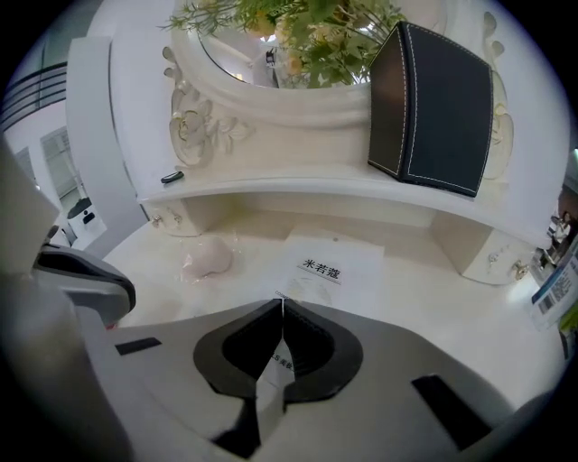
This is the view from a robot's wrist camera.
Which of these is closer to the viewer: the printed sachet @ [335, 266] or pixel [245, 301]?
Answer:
Pixel [245, 301], by the look of it.
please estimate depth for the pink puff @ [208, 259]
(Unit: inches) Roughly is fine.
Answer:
I'd estimate 5in.
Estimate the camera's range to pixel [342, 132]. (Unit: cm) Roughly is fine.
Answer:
Its depth is about 15cm.
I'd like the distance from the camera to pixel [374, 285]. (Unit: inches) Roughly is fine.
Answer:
I'd say 5in.
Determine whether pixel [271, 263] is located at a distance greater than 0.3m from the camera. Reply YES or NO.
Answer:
NO
